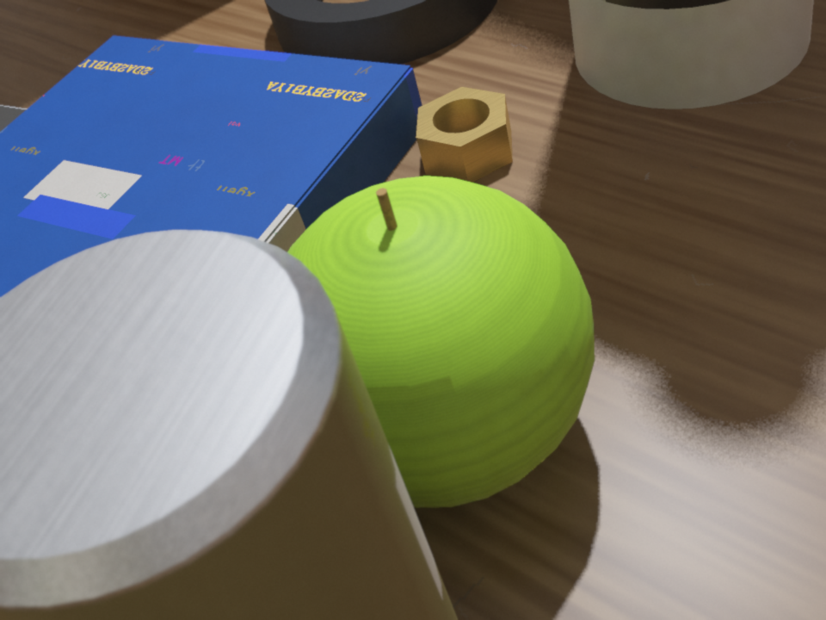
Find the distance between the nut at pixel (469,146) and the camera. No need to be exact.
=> approx. 33 cm
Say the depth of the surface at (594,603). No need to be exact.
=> approx. 22 cm
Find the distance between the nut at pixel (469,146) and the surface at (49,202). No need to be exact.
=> approx. 15 cm
